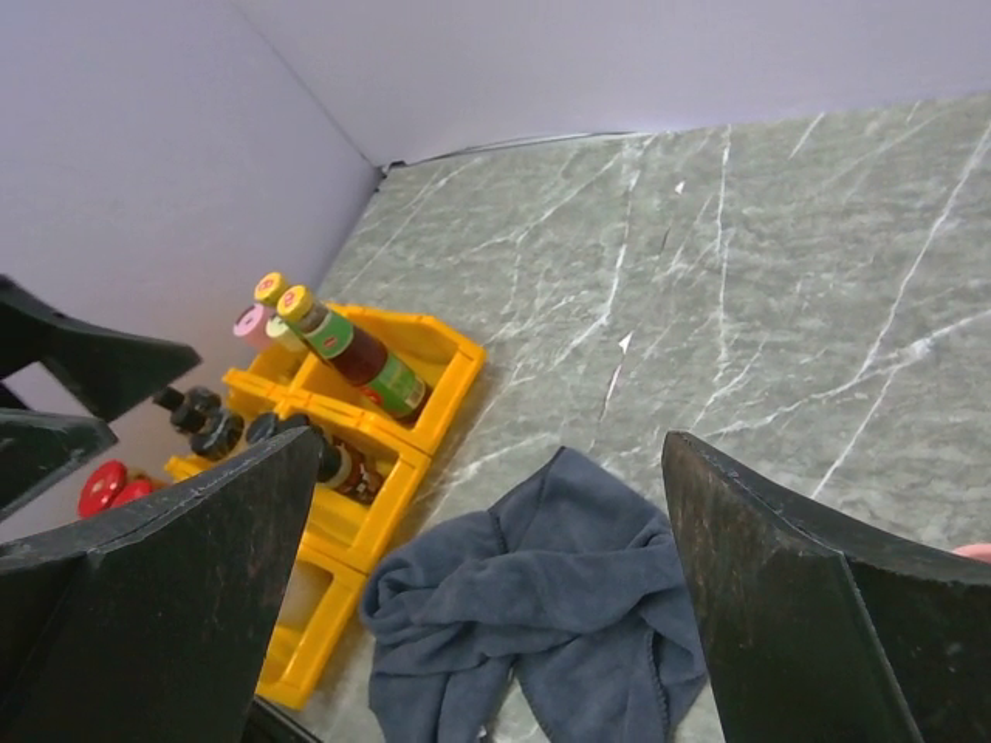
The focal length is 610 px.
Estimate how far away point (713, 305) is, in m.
0.551
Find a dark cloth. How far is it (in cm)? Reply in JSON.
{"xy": [555, 584], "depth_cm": 45.1}
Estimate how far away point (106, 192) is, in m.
0.702
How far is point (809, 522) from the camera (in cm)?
8.7
